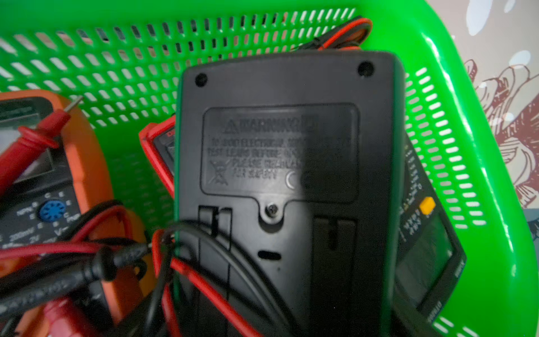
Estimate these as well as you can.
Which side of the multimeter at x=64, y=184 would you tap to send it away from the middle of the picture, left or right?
Right
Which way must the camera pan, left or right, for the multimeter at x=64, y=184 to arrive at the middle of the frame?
Left
